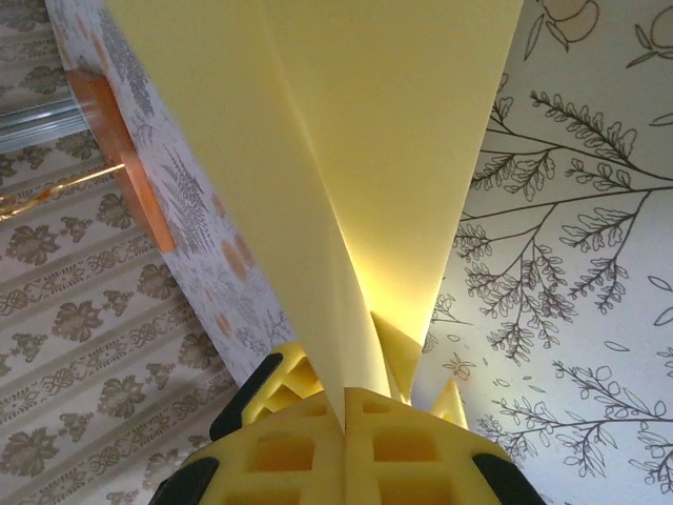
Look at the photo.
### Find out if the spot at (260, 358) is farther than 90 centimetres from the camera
no

